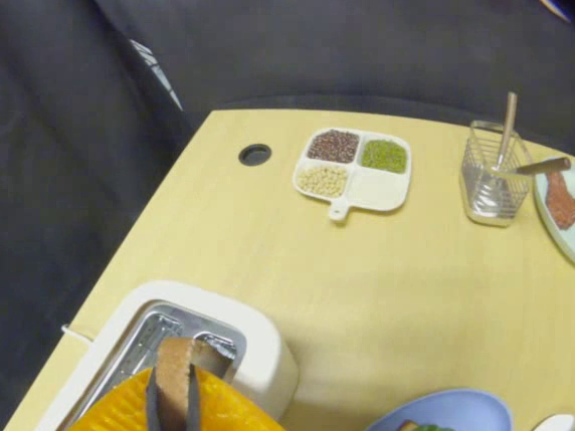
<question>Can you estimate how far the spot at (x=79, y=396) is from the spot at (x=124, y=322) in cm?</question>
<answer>6.4 centimetres</answer>
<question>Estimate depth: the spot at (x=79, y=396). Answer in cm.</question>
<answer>14.1 centimetres</answer>
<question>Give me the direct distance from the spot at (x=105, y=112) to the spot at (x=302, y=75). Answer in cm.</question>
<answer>40.4 centimetres</answer>
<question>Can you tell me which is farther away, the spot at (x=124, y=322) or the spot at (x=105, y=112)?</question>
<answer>The spot at (x=105, y=112)</answer>
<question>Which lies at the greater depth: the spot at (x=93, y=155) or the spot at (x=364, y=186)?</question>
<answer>The spot at (x=93, y=155)</answer>
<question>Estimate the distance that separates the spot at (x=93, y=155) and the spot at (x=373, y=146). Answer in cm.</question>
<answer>51.8 centimetres</answer>
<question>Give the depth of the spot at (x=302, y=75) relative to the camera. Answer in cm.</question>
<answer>60.2 centimetres</answer>
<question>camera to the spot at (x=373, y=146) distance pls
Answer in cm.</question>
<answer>48.1 centimetres</answer>
